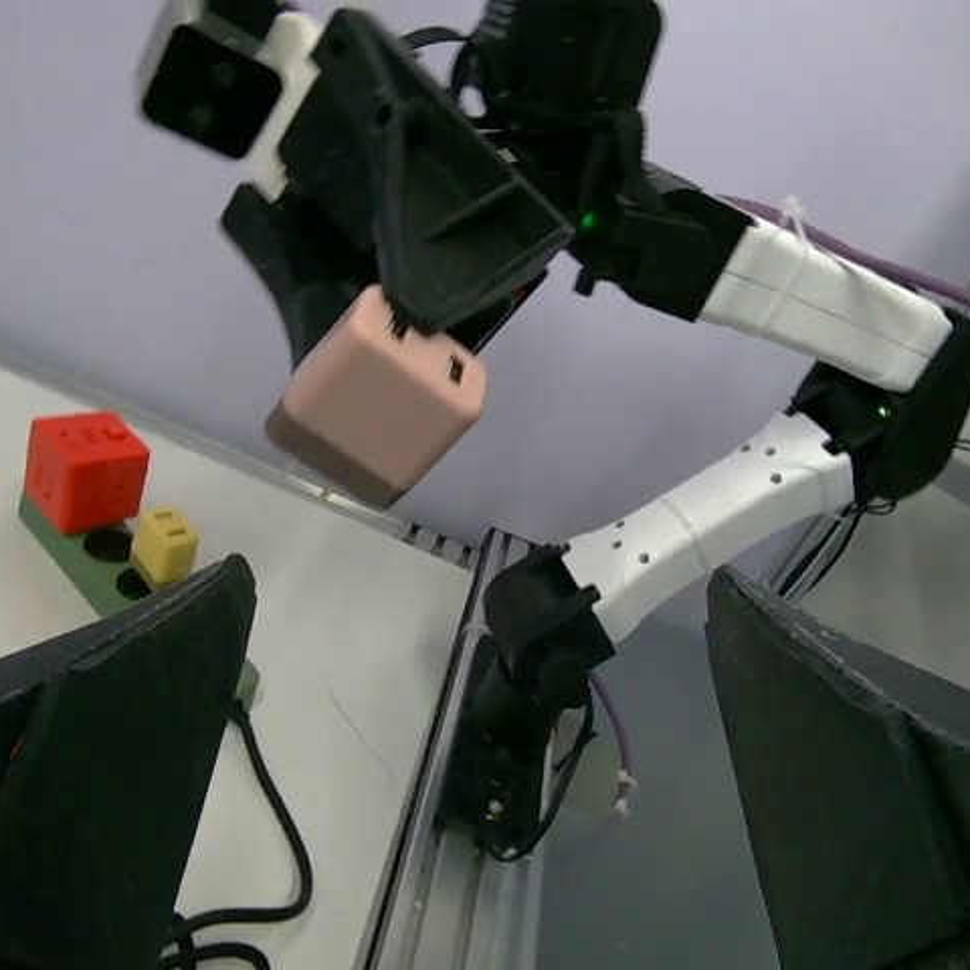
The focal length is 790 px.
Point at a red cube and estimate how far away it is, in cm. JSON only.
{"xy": [87, 463], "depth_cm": 52.5}
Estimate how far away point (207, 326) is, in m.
0.789
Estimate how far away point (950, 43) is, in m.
0.627
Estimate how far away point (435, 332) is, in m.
0.198
